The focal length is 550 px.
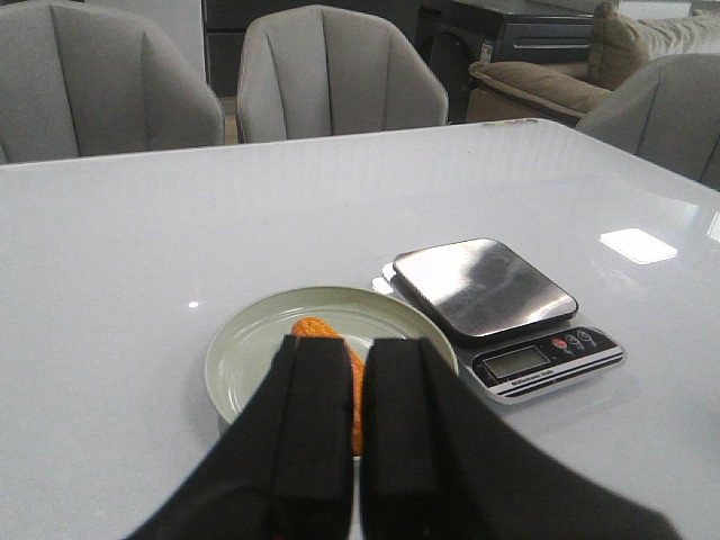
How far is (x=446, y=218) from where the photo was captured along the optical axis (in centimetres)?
72.6

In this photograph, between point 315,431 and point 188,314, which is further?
point 188,314

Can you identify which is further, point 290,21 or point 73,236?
point 290,21

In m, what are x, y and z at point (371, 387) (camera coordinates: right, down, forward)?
(0.002, 0.025, 0.097)

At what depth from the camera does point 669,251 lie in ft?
2.280

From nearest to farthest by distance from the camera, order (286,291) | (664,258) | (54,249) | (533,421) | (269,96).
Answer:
(533,421) → (286,291) → (54,249) → (664,258) → (269,96)

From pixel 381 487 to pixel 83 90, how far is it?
113.5cm

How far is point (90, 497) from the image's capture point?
350 mm

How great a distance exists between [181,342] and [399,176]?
1.522ft

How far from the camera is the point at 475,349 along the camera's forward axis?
46.3cm

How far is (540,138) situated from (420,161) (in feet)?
0.942

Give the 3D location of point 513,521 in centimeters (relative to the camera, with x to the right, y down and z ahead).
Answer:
(1.6, 3.0, 6.0)

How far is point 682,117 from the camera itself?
1126mm

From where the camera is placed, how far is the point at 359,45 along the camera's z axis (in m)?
1.242

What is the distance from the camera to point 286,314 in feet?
1.638

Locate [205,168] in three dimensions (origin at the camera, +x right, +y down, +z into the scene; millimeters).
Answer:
(-230, -113, 815)

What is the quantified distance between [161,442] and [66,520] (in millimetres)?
71

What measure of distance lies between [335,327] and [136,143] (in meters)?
0.757

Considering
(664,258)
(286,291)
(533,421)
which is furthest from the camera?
(664,258)

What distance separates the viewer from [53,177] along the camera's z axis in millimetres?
749

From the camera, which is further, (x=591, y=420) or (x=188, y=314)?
(x=188, y=314)

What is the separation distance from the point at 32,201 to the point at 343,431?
0.728 metres

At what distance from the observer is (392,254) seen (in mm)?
635
